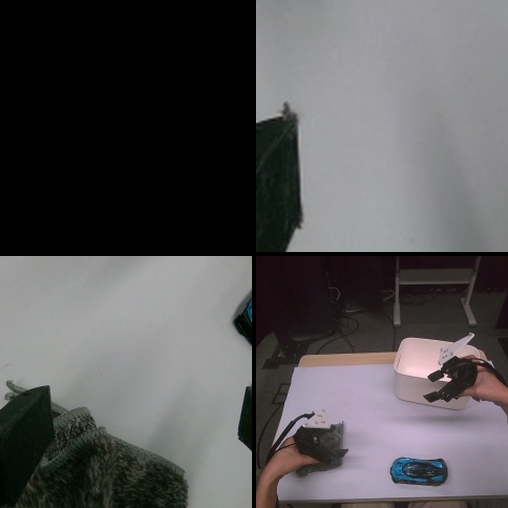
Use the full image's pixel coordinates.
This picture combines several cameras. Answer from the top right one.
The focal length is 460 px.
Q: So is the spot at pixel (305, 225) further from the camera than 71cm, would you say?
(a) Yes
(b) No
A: (b) No
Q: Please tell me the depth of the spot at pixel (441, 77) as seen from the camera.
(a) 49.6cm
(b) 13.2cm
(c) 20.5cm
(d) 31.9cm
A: (d) 31.9cm
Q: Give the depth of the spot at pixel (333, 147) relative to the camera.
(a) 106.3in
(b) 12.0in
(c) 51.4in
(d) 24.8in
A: (b) 12.0in
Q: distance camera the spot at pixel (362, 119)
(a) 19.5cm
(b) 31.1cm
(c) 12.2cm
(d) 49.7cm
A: (b) 31.1cm
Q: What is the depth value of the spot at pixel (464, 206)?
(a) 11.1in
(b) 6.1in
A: (a) 11.1in
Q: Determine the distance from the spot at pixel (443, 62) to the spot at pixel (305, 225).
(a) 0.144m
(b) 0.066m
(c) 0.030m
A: (a) 0.144m
